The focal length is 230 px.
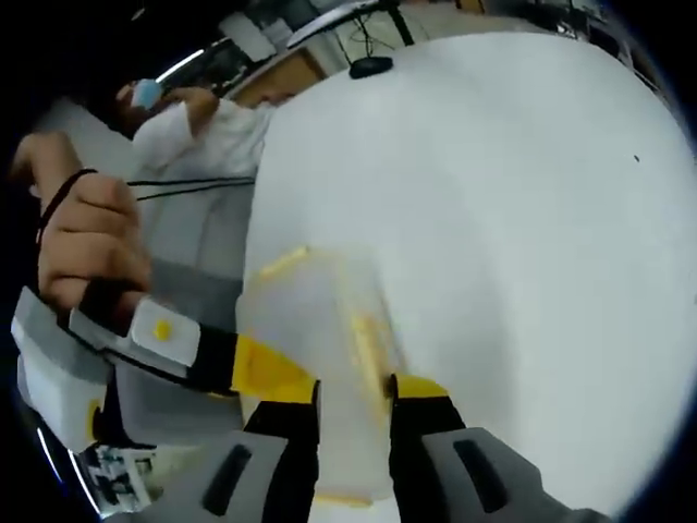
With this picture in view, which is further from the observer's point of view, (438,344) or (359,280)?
(359,280)

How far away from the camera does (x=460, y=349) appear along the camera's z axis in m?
0.159

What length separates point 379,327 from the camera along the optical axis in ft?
0.623

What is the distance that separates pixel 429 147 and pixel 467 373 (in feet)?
0.773

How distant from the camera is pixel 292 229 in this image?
0.931 feet

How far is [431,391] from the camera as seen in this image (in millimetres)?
81

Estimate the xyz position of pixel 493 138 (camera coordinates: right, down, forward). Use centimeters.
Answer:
(16.2, -14.7, 19.6)

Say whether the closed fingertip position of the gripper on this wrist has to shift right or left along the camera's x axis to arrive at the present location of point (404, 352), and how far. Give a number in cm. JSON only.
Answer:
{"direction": "right", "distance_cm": 3.2}

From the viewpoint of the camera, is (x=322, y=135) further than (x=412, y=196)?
Yes

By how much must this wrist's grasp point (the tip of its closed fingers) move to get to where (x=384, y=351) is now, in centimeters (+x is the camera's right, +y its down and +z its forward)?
(1.6, 1.3, 5.1)

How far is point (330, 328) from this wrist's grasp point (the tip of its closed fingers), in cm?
8.3

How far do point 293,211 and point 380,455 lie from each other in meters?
0.298

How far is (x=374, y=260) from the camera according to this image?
0.715 ft

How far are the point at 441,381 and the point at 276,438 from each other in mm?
146

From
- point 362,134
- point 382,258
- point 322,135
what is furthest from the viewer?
point 322,135

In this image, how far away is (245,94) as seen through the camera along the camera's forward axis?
1.213 metres

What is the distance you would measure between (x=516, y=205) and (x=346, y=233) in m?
0.176

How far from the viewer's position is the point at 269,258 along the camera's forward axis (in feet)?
0.940

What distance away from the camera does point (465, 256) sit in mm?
180

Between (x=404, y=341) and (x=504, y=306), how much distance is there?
8.8 cm

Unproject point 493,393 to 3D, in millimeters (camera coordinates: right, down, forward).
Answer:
(110, 98, 134)

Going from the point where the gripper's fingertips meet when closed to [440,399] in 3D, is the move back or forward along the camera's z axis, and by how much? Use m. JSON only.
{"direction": "back", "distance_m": 0.052}

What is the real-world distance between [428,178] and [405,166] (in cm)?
3.3

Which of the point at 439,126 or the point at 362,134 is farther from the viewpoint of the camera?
the point at 362,134

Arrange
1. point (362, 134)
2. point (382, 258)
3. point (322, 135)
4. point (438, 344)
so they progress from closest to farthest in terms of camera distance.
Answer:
1. point (438, 344)
2. point (382, 258)
3. point (362, 134)
4. point (322, 135)

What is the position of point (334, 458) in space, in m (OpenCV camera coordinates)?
(-0.017, 0.186, 0.167)

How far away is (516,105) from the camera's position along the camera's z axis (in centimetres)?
19.1
